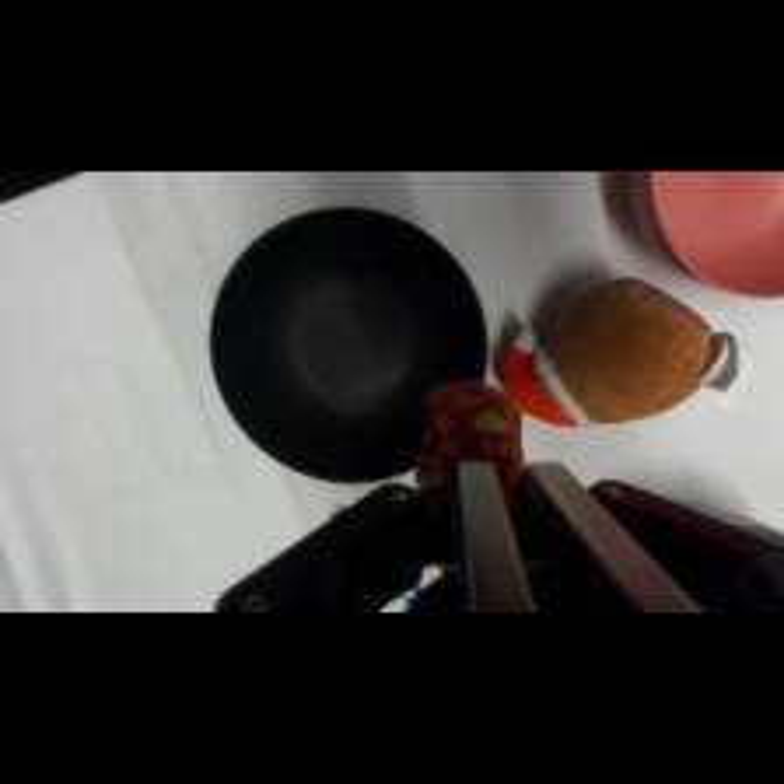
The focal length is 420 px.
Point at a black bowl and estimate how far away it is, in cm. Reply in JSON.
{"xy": [334, 330], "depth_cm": 31.8}
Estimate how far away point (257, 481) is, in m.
0.346
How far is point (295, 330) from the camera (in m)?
0.316
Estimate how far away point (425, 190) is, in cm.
30.0
